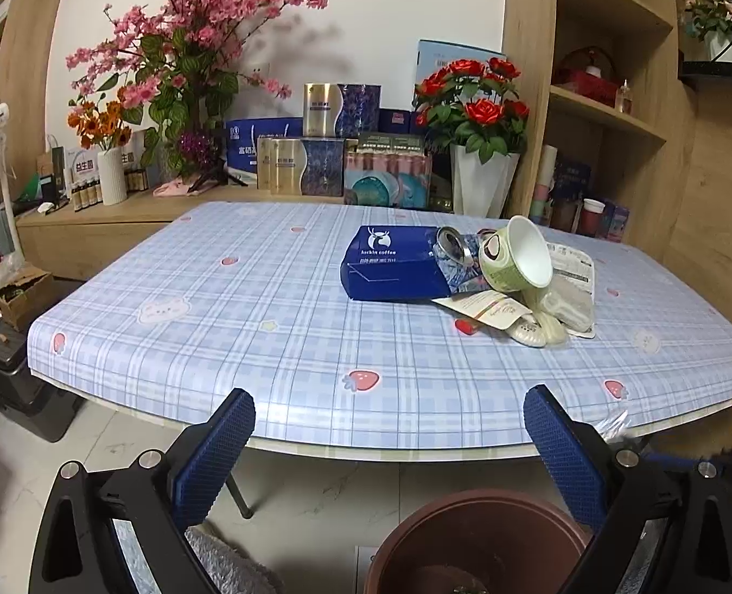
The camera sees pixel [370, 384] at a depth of 11 inches.
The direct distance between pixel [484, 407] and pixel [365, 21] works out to 44 inches.
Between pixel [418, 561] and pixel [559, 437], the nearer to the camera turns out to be pixel [559, 437].
